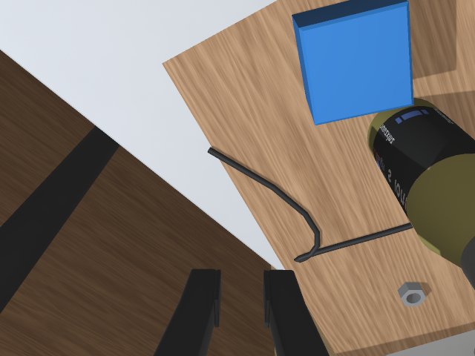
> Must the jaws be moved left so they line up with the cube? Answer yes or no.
no
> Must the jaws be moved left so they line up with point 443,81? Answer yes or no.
no
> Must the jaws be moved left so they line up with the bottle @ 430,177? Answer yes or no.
no
